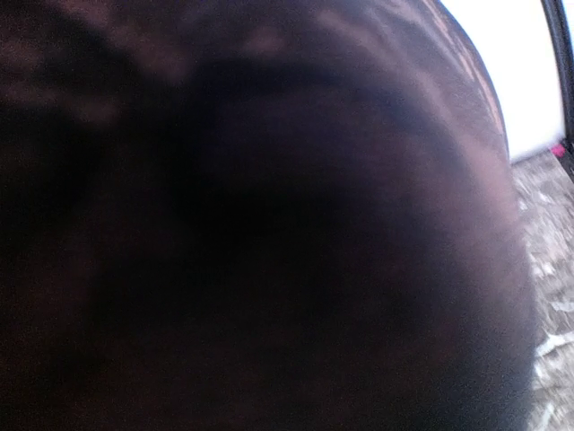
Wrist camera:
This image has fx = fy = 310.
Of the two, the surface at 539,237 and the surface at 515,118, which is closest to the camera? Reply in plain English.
Looking at the surface at 539,237 and the surface at 515,118, the camera sits closer to the surface at 539,237.

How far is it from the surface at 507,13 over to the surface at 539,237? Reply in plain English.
A string stretched from the surface at 507,13 to the surface at 539,237 would measure 33.8 centimetres.

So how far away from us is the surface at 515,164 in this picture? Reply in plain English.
From the look of it, the surface at 515,164 is 44.1 centimetres from the camera.

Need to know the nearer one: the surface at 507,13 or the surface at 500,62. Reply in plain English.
Comparing the surface at 507,13 with the surface at 500,62, the nearer to the camera is the surface at 507,13.

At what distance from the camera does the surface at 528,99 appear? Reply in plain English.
Relative to the camera, the surface at 528,99 sits at a depth of 38.0 centimetres.

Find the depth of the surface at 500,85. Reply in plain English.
The photo places the surface at 500,85 at a depth of 38.3 centimetres.

